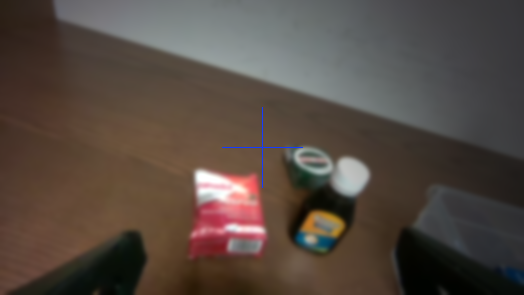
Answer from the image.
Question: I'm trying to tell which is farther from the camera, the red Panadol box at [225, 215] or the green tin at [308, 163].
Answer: Looks like the green tin.

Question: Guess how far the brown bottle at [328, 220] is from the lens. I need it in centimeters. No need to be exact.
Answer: 25 cm from the camera.

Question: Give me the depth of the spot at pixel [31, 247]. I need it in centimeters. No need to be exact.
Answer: 22 cm or so.

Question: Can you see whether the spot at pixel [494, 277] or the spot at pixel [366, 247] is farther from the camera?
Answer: The spot at pixel [366, 247] is further away.

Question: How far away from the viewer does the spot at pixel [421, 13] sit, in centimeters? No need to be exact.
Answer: Its depth is about 49 cm.

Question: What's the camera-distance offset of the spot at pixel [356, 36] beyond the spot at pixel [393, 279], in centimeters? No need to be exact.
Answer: by 26 cm

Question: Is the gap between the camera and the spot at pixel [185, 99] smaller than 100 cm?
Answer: yes

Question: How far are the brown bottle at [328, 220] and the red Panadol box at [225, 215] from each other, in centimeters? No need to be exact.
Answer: The distance is about 10 cm.

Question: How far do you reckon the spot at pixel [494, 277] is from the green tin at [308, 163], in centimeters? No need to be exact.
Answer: Somewhere around 30 cm.

